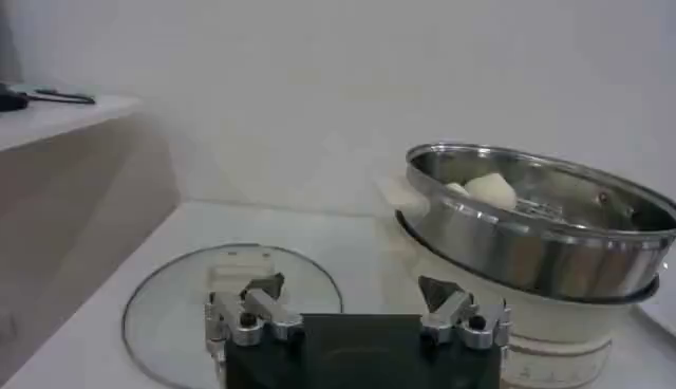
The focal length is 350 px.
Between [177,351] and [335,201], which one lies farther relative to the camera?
[335,201]

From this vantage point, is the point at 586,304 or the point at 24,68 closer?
the point at 586,304

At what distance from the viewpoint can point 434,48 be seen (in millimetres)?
627

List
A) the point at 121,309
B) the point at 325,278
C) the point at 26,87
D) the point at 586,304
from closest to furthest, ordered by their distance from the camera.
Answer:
1. the point at 586,304
2. the point at 121,309
3. the point at 325,278
4. the point at 26,87

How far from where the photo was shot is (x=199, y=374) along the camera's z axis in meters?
0.374

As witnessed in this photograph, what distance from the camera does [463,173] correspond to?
0.525 meters

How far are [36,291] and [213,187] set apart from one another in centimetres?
56.9

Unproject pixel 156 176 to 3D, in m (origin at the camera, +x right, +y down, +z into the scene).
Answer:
(-0.386, -0.041, 0.749)

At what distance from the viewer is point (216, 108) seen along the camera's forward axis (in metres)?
0.684

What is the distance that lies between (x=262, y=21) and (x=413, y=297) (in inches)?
20.62

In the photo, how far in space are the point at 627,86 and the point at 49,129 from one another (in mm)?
949

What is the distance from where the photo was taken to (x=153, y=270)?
0.531 meters

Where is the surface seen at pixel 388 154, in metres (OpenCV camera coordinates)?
(0.107, -0.082, 0.712)

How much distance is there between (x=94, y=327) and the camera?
16.41 inches

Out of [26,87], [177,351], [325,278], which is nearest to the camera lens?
[177,351]

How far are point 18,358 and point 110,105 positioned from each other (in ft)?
2.815

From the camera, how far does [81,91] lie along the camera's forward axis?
676 millimetres

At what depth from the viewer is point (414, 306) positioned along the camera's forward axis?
1.400 feet

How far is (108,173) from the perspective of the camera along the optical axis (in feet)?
2.463

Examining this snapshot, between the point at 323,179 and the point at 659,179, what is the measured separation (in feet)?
2.336

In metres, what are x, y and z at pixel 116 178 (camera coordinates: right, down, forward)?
(-0.478, -0.037, 0.755)

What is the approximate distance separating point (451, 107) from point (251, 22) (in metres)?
0.400
